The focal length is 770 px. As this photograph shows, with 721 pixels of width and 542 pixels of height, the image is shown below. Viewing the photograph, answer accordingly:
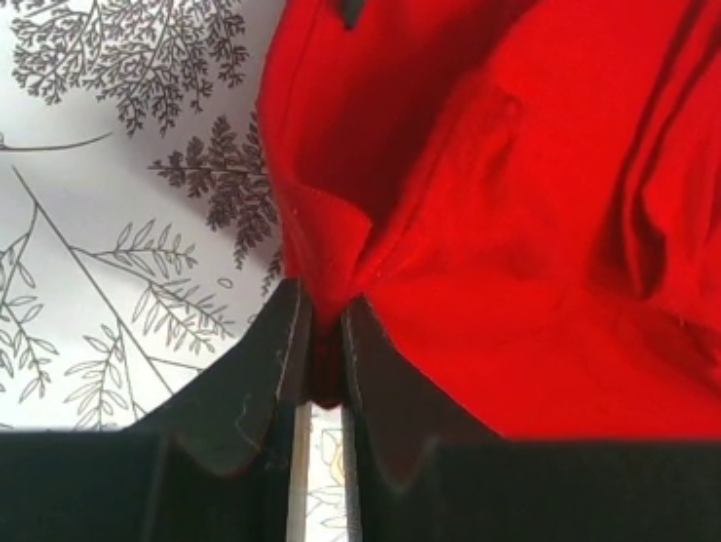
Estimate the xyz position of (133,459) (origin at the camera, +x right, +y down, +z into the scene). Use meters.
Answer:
(-0.012, 0.009, 0.039)

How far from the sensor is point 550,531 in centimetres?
3.2

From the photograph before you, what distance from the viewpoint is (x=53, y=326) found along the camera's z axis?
18.4 centimetres

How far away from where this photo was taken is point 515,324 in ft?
0.882

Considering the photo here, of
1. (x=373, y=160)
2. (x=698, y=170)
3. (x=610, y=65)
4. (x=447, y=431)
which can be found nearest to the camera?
(x=447, y=431)

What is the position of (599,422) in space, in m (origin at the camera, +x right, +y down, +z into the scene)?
(0.102, 0.064, 0.337)

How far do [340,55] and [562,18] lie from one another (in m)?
0.072

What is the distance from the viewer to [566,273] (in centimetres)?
27.5

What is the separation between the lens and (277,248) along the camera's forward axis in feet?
0.699

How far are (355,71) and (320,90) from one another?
1.2 cm

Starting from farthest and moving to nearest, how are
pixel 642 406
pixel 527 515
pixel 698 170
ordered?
pixel 642 406 → pixel 698 170 → pixel 527 515

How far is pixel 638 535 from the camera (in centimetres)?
3.2

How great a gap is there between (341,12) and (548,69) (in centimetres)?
7.3

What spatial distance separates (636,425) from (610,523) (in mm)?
350

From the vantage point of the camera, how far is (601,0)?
228mm

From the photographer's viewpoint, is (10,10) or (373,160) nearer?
(10,10)

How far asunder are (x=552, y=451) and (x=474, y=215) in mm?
202

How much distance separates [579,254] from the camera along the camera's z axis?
0.277 meters

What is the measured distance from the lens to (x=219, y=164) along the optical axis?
0.192 metres

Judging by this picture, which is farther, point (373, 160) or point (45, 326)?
point (373, 160)

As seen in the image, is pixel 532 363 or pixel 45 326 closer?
pixel 45 326

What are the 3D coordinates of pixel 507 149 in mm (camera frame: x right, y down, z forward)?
(44, -37, 230)

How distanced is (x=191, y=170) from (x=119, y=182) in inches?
0.72
